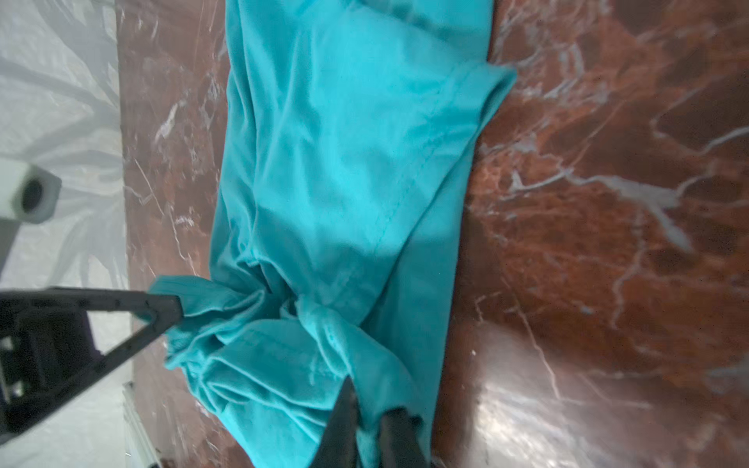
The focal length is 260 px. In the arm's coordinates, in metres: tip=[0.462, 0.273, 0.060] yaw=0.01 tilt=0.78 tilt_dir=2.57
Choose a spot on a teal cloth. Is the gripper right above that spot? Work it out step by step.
Teal cloth: at (365, 90)
Going straight down, the gripper lands at: (411, 346)
Error right in the picture ~ -0.025 m
Error up in the picture ~ 0.112 m
Picture right, in the arm's axes = (cos(yaw), sin(yaw)) = (cos(0.01), sin(0.01)) = (1.000, 0.010)
Picture up, in the arm's axes = (-sin(yaw), cos(yaw)) = (-0.010, 1.000)
Move = error right * picture right + error up * picture up = -0.025 * (1.000, 0.010) + 0.112 * (-0.010, 1.000) = (-0.026, 0.112) m
New position = tip + move = (0.462, 0.273) + (-0.026, 0.112) = (0.436, 0.385) m
Distance to move = sqrt((-0.026)**2 + 0.112**2) = 0.115 m
Lined up (within 0.02 m)? 0.115 >= 0.02, so no
